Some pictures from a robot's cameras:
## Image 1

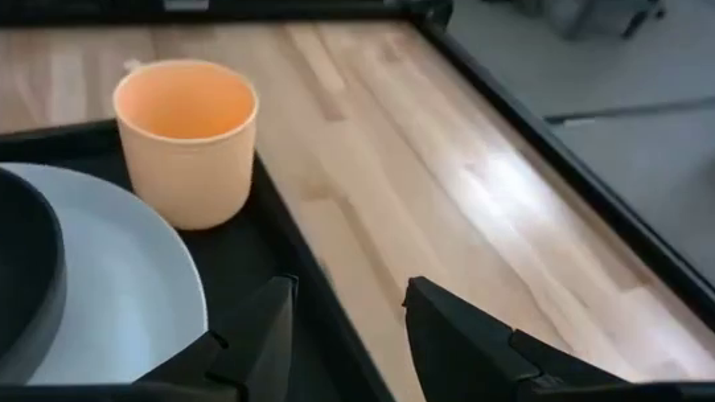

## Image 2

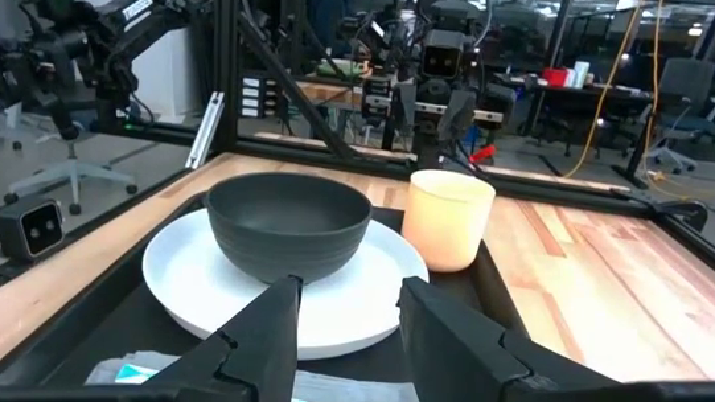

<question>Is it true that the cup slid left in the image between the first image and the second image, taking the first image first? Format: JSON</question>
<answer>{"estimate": "no"}</answer>
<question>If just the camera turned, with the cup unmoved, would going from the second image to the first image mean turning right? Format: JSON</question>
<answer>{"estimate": "yes"}</answer>
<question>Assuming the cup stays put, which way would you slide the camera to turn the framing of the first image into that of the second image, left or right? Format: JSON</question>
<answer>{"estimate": "left"}</answer>
